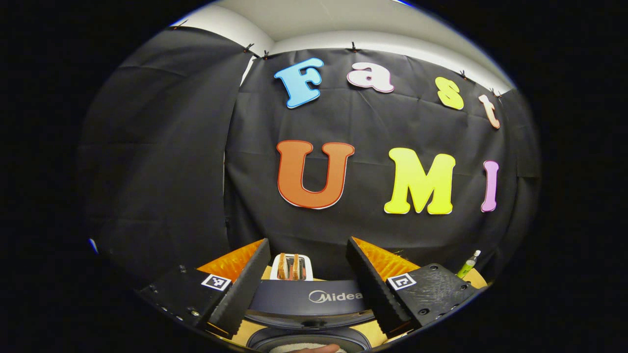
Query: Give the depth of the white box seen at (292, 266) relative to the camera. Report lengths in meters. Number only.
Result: 0.401
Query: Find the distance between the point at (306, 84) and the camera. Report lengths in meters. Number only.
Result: 0.616
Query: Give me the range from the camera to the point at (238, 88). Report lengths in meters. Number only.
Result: 0.617
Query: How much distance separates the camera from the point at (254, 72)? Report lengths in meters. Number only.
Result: 0.659
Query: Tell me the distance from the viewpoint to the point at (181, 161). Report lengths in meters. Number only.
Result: 0.458
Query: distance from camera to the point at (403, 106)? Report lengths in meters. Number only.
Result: 0.530
